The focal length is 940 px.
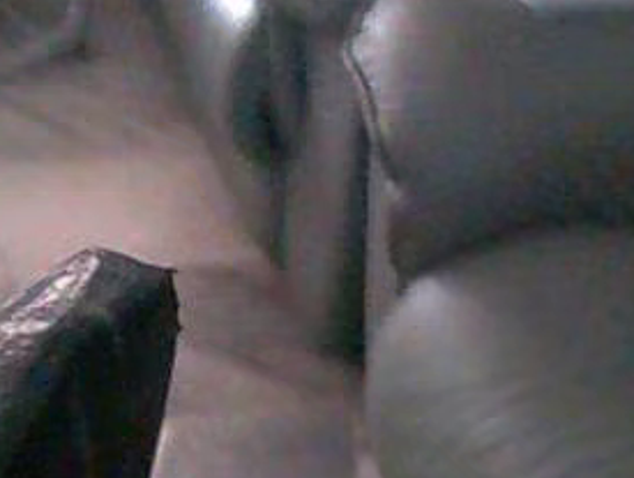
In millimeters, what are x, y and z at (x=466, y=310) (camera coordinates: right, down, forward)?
(104, 49, 642)

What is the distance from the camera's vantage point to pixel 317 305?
108.8cm

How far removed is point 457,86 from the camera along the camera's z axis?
68.6 centimetres

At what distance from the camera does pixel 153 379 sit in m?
0.094

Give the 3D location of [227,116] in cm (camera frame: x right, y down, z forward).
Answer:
(-10.2, -14.2, 109.8)

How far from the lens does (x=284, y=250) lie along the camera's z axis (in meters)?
1.186

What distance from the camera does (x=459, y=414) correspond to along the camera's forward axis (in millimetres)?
602

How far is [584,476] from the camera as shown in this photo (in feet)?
1.753

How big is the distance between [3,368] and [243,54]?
98.9 centimetres

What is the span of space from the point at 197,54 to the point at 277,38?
241 mm

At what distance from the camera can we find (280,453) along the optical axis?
107.6cm

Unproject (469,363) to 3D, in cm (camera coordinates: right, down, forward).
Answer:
(10.1, 8.2, 61.4)

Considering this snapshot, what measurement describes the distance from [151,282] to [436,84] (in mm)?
611

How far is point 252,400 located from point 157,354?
3.487ft

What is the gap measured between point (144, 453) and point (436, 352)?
0.556 metres

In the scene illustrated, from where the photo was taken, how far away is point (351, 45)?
762mm

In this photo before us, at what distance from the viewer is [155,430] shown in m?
0.098

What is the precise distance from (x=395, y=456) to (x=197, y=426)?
491 millimetres
